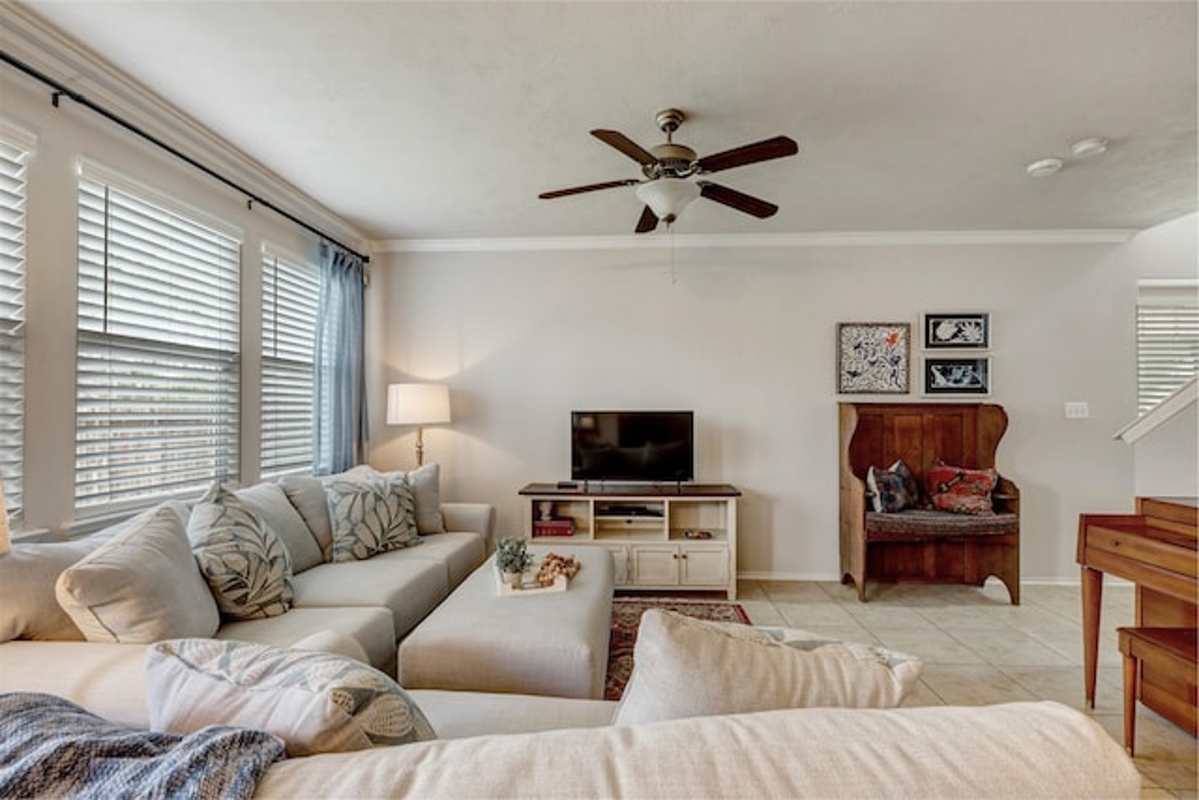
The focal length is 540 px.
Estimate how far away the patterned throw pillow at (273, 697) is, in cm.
74.1
